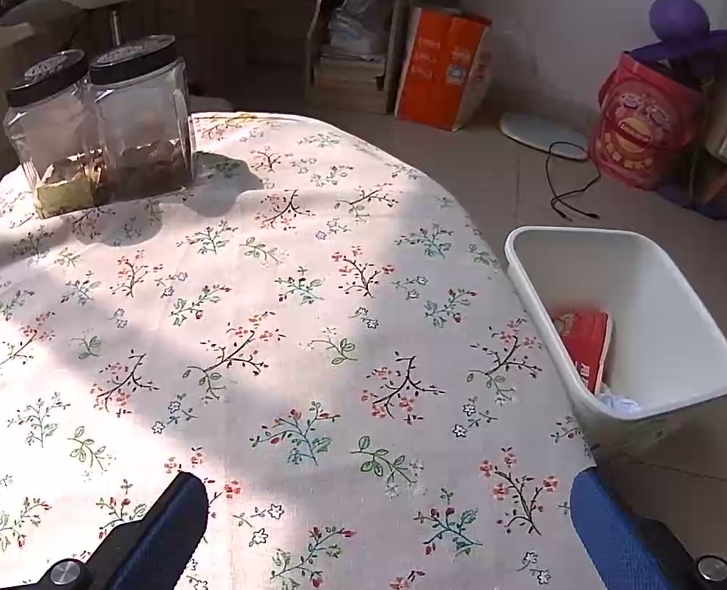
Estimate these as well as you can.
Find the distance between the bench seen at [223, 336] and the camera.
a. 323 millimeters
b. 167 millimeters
a
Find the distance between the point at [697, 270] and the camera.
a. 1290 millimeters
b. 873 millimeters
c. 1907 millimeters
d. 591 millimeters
b
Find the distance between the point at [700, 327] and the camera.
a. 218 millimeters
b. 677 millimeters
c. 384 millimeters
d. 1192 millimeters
c
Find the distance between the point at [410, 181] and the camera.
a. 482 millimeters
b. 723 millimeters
a
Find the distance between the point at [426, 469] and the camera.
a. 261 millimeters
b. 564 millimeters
a
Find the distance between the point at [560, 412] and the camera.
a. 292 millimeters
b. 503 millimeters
a
